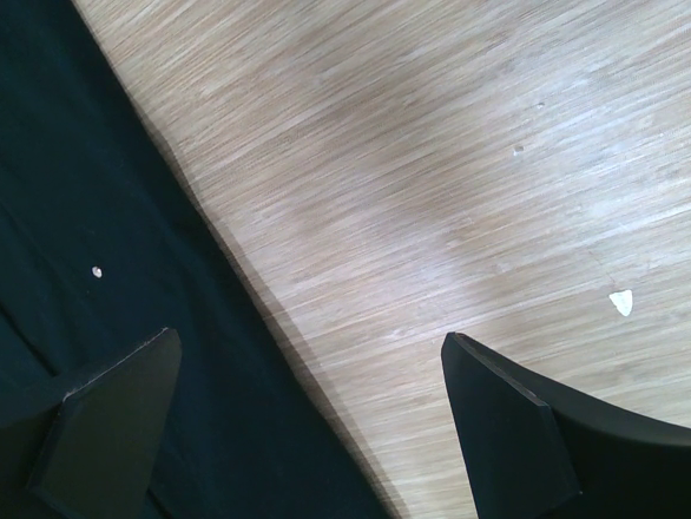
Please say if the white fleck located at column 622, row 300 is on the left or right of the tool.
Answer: right
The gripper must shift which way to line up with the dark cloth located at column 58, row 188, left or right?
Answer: left
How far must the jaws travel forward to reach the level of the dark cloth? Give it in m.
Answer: 0.133 meters
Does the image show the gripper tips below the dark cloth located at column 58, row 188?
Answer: yes
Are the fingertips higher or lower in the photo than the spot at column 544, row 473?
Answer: higher
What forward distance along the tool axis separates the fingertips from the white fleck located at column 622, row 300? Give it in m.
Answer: 0.052 meters
